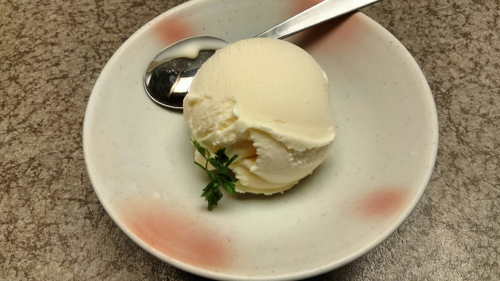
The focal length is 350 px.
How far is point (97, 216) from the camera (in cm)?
15.3
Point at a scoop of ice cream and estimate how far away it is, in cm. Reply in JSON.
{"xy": [263, 111], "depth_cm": 12.3}
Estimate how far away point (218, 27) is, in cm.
16.2
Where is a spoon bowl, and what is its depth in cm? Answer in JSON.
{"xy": [178, 69], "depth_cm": 15.9}
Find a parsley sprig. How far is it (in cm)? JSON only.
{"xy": [217, 176], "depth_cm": 12.8}
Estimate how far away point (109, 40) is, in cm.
18.9
